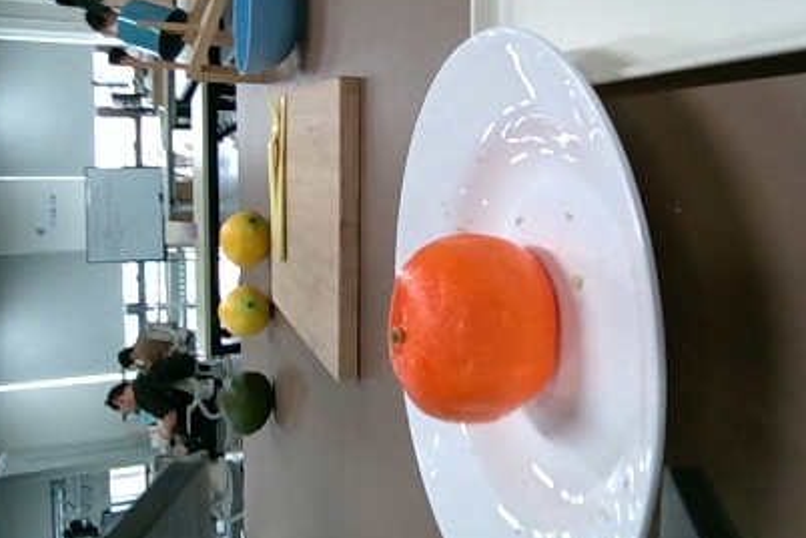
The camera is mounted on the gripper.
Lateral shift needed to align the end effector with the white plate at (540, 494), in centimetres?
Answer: right by 2.9 cm
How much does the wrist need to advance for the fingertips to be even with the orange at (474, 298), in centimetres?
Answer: ~11.5 cm
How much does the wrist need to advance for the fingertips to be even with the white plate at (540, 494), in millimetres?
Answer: ~120 mm
